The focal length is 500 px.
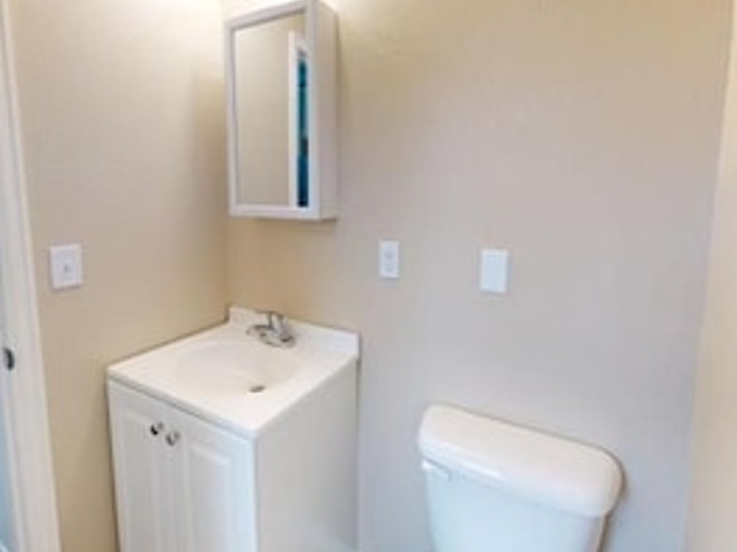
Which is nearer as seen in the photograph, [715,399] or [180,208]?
[715,399]

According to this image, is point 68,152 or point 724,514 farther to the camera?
point 68,152

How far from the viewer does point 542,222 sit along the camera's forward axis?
1.22 meters

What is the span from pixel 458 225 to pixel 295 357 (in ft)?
2.27

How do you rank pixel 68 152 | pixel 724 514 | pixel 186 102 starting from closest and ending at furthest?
pixel 724 514 < pixel 68 152 < pixel 186 102

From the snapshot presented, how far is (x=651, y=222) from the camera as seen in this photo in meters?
1.09

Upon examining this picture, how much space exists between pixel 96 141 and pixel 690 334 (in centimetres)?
157

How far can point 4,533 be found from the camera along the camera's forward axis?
5.84 ft

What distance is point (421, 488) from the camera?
1.59 m

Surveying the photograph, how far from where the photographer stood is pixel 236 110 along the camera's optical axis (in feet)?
5.22

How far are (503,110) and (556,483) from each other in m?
0.88

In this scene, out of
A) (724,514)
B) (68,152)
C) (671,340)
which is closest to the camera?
(724,514)

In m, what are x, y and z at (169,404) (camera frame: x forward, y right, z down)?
(1.37, -0.52, 0.32)

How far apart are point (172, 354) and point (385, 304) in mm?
693

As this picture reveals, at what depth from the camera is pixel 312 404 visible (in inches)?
56.1

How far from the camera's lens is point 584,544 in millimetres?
1177

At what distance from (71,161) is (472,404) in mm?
1272

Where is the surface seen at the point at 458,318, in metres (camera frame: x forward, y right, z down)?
(1.40, 0.25, 0.10)

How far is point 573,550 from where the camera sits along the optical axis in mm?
1180

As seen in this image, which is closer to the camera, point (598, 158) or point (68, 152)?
point (598, 158)

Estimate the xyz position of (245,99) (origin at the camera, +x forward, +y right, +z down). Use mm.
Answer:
(1579, -396, -592)

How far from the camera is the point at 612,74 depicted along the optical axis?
3.52 feet

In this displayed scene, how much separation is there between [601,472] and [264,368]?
1028mm
